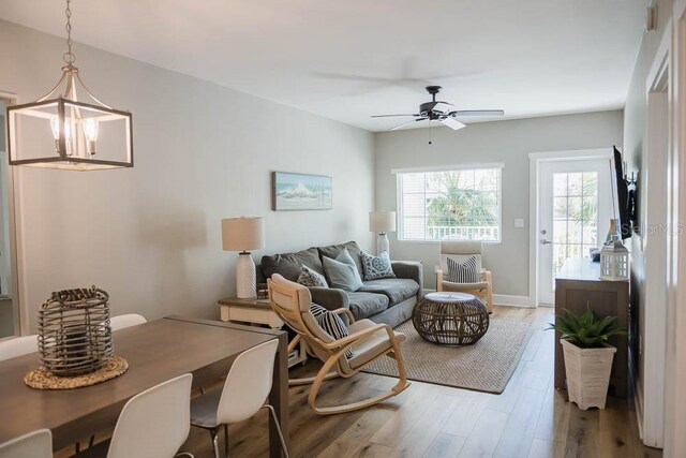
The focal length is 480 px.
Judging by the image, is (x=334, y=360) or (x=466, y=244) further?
(x=466, y=244)

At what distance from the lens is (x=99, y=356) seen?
1913mm

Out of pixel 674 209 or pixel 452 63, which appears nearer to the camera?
pixel 674 209

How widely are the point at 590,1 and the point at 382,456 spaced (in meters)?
2.84

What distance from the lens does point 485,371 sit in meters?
3.98

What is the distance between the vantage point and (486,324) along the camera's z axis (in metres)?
4.75

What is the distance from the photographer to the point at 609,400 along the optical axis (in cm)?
336

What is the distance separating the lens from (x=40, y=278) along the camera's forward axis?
3.09 m

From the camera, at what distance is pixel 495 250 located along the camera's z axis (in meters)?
6.70

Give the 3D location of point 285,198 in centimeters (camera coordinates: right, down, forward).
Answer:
(-63, -33, 533)

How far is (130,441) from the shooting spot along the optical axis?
62.0 inches

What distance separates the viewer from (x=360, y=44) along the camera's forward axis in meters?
3.42

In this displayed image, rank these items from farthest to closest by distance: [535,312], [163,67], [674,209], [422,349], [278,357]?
[535,312]
[422,349]
[163,67]
[278,357]
[674,209]

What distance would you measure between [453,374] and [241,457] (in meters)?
1.91

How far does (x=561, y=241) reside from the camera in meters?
6.39

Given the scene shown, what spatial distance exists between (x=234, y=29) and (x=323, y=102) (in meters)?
2.22

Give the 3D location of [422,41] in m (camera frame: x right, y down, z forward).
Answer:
(0.56, -1.31, 3.37)

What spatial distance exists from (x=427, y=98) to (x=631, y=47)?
6.31 feet

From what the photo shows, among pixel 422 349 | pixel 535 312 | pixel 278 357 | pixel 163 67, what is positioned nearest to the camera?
pixel 278 357

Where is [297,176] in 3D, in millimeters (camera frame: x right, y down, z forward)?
(-520, -600, 5520)

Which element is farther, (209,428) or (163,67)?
(163,67)

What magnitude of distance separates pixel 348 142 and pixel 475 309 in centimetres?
305

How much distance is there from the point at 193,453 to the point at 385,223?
14.3 feet
